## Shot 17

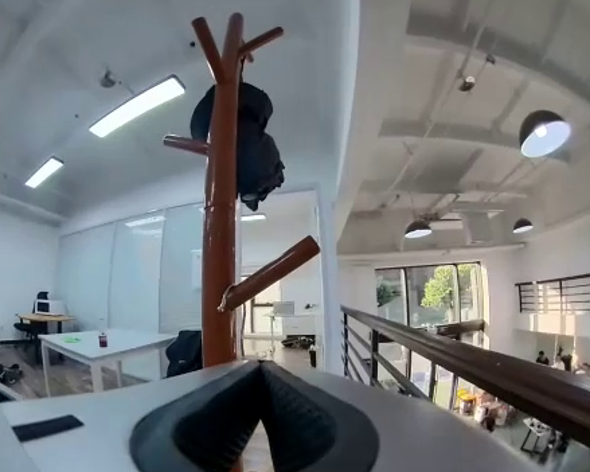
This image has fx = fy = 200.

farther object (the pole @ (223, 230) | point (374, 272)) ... point (374, 272)
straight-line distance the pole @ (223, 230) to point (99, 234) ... 13 ft
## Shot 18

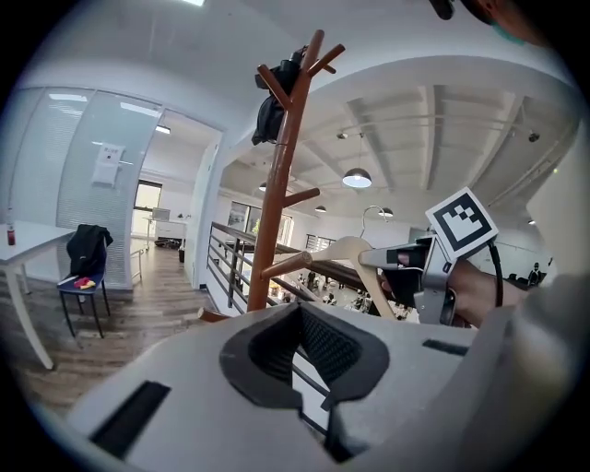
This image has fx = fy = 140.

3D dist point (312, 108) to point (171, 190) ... 12 ft
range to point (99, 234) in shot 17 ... 8 ft
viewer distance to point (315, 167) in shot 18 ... 15 ft
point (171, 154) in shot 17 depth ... 9 ft
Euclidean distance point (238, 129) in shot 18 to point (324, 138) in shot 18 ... 7 ft
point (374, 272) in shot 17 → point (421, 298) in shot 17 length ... 5 ft
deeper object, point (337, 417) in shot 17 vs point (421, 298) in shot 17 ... point (421, 298) in shot 17
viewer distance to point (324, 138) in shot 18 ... 10 ft
